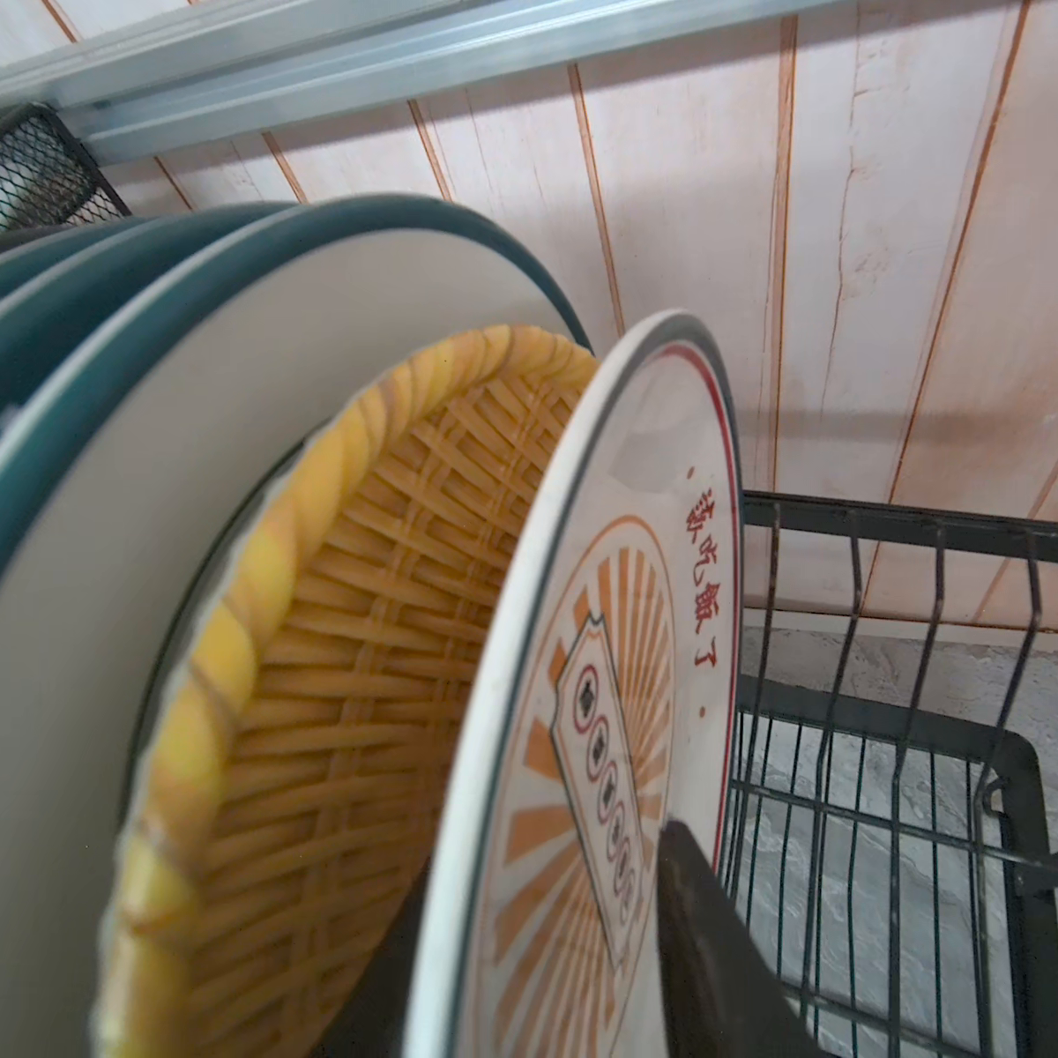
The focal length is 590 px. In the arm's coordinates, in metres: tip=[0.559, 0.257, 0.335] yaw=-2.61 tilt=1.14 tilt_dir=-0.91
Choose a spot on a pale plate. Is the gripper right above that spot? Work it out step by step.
Pale plate: at (41, 589)
Where the gripper would land: (602, 890)
Offset right in the image: about -0.030 m
Offset up in the image: about 0.012 m
Image right, in the arm's axes = (cos(yaw), sin(yaw)) = (cos(-2.61), sin(-2.61)) = (-0.862, -0.507)
Image up, in the arm's axes = (-sin(yaw), cos(yaw)) = (0.507, -0.862)
Move = offset right * image right + offset up * image up = -0.030 * (-0.862, -0.507) + 0.012 * (0.507, -0.862) = (0.032, 0.005) m
Target = tip + move = (0.559, 0.257) + (0.032, 0.005) = (0.591, 0.262) m
Distance to move = sqrt(0.032^2 + 0.005^2) = 0.032 m
Lined up (within 0.02 m)? 0.032 >= 0.02, so no
